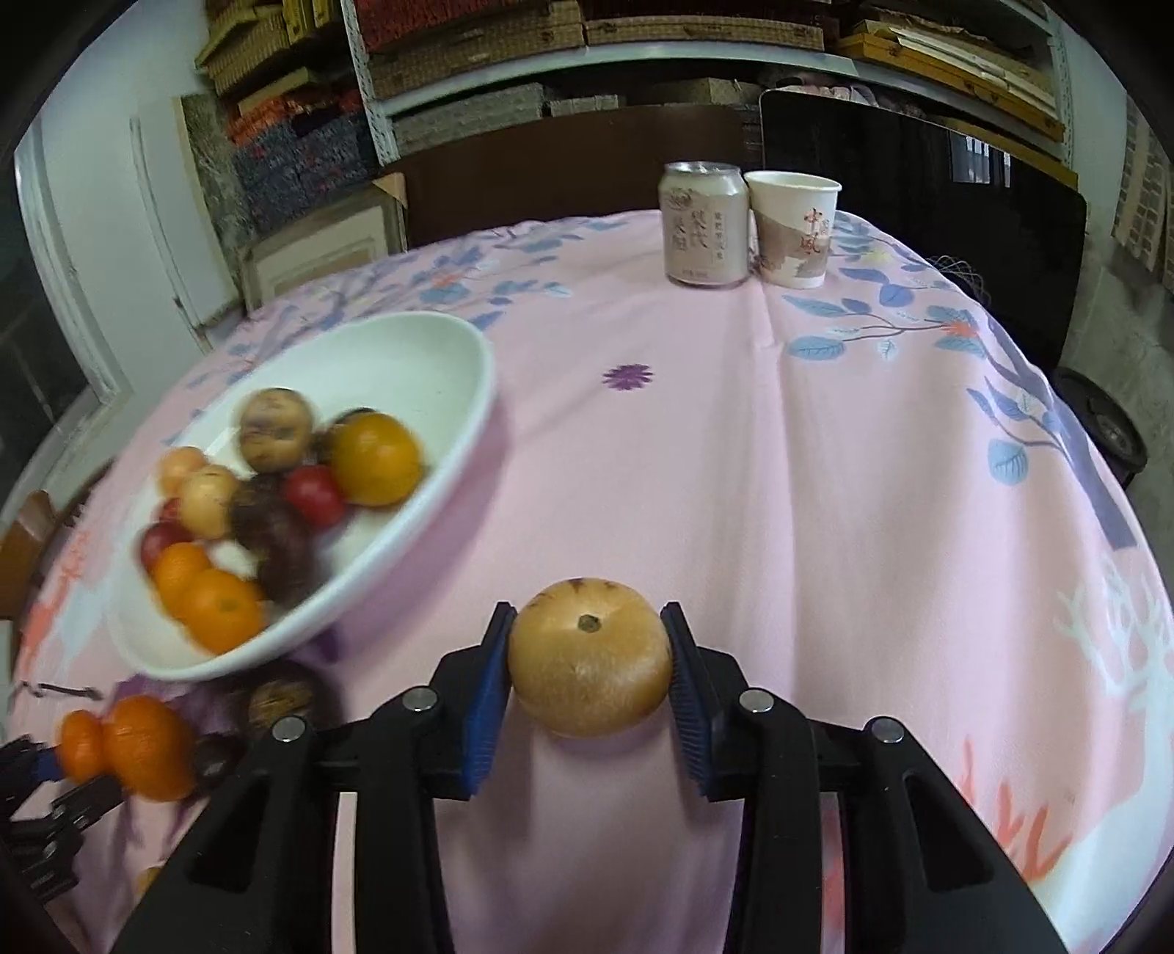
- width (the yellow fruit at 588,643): 3.6 cm
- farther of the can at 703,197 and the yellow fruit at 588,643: the can
